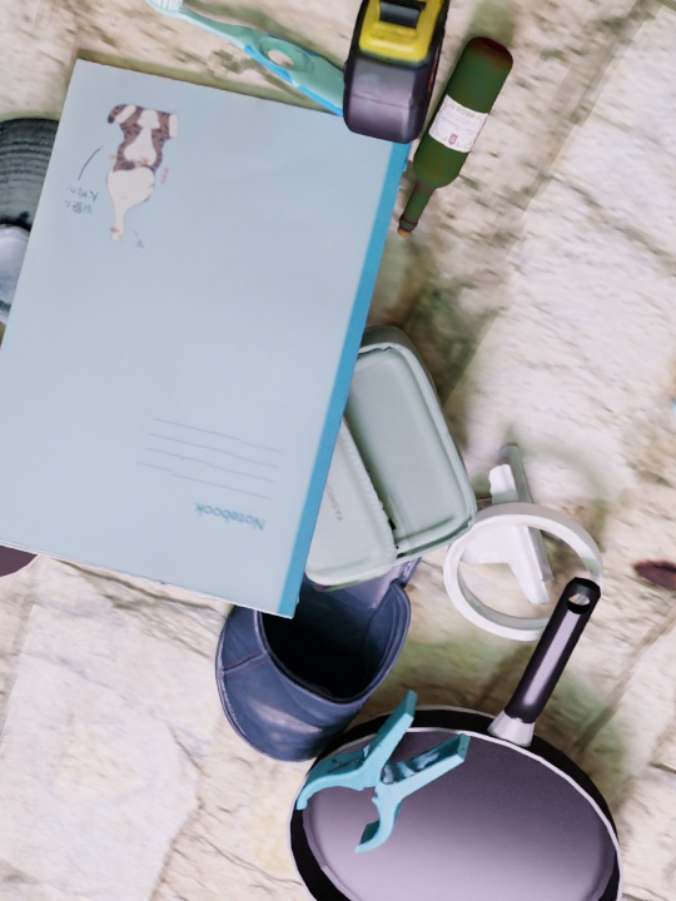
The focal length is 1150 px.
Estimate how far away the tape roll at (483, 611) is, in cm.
67.4
